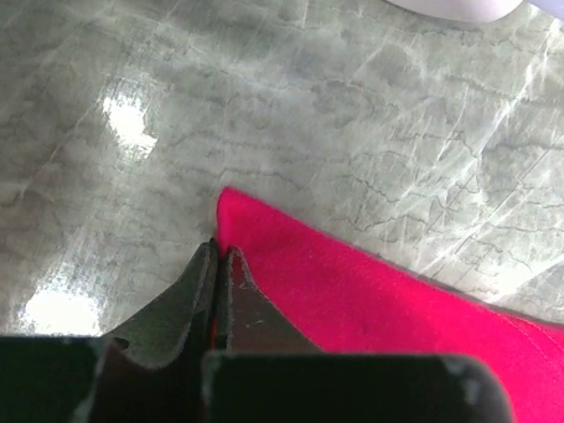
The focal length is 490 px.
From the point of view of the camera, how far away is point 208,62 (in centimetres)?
14.3

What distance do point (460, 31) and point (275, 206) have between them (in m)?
0.081

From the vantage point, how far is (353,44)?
15.0 cm

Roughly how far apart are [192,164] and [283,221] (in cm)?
3.4

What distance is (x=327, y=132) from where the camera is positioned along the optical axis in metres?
0.154

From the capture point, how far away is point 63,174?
141 mm

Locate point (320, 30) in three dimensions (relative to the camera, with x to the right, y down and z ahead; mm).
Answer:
(12, -55, 148)

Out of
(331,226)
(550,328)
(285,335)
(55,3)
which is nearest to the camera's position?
(285,335)

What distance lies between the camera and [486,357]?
17.5 cm

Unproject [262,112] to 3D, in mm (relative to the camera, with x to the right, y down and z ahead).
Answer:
(-6, -31, 149)

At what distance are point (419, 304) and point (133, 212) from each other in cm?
9.8

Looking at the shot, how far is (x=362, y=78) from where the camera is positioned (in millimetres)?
153

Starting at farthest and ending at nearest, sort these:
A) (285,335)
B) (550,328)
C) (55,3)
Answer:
(550,328), (55,3), (285,335)

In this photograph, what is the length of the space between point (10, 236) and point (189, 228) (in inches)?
2.13

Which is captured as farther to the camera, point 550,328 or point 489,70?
point 550,328

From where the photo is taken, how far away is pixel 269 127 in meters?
0.150

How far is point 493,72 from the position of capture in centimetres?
16.1

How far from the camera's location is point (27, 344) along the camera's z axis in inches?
1.29

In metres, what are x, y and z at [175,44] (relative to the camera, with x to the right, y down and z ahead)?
(-0.032, -0.050, 0.140)

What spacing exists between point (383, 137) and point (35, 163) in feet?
0.354

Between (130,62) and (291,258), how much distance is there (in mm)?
78

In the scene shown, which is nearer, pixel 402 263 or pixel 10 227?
pixel 10 227
